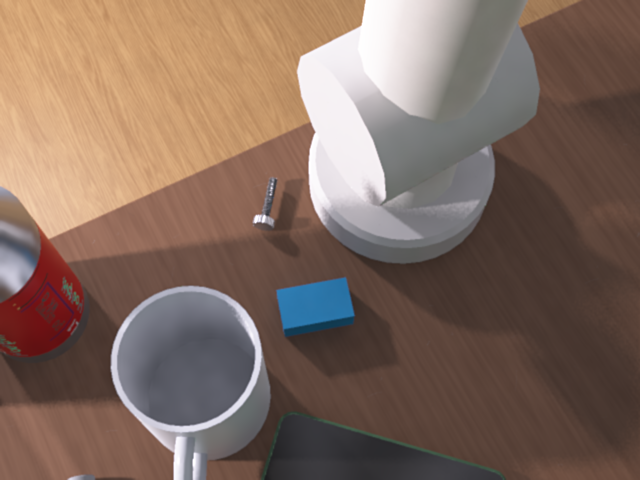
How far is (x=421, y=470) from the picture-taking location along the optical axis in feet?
1.691

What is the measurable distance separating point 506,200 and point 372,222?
10.7cm

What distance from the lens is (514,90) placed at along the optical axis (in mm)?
464

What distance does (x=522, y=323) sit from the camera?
56.0 centimetres

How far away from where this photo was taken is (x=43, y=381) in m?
0.544

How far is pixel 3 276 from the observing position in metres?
0.435

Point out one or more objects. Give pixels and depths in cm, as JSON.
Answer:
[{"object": "block", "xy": [315, 307], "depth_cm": 54.6}]

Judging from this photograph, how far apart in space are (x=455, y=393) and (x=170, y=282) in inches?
7.88

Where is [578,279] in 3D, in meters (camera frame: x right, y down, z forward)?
(0.173, 0.026, 0.572)

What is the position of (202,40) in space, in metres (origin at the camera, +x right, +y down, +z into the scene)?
(-0.189, -0.322, 1.377)

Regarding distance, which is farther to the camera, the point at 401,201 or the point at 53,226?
the point at 53,226

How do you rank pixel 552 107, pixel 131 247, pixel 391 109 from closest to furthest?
pixel 391 109, pixel 131 247, pixel 552 107

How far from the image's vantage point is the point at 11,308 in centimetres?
46.2

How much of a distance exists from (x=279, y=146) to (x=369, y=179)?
14.9 cm

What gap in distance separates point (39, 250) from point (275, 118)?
885 millimetres

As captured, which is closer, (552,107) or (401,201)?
(401,201)

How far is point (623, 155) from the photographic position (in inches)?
23.98

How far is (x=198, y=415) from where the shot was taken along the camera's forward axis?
532mm
